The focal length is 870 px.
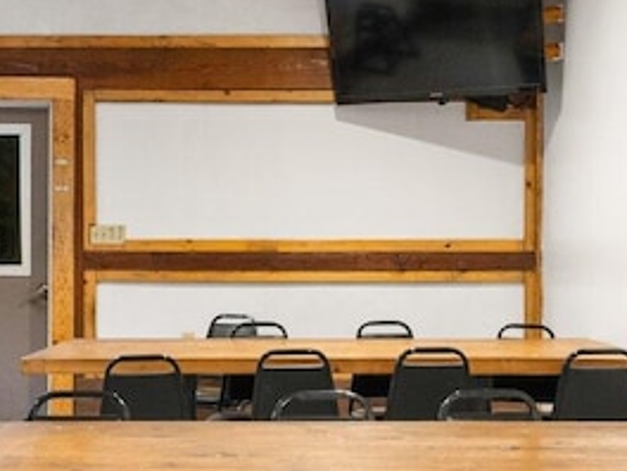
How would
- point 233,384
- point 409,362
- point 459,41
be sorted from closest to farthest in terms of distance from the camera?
point 409,362
point 233,384
point 459,41

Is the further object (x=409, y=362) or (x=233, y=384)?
(x=233, y=384)

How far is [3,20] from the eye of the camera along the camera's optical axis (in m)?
5.31

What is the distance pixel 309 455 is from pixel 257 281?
3337 millimetres

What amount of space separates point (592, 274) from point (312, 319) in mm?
1692

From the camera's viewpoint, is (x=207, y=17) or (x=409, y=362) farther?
(x=207, y=17)

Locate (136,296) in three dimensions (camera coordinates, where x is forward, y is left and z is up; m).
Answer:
(5.33, 1.09, -0.38)

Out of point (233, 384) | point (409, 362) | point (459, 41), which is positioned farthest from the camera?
point (459, 41)

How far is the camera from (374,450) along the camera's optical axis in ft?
6.94

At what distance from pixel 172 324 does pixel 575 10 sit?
2.92 meters

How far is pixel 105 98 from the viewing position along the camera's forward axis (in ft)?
17.5

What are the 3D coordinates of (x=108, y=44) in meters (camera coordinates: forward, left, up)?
(5.32, 1.26, 1.16)

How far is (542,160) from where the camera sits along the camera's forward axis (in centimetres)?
535

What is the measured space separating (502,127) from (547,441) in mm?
3405

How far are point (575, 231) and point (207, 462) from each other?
10.8ft

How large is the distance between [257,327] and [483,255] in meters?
1.45

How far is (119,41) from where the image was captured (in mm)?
5326

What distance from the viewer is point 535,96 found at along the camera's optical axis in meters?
5.37

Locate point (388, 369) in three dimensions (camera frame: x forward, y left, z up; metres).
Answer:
(3.70, -0.31, -0.57)

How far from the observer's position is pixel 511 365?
146 inches

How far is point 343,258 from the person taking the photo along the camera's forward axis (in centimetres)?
538

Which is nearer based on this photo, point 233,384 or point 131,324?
point 233,384

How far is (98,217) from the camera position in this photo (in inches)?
210
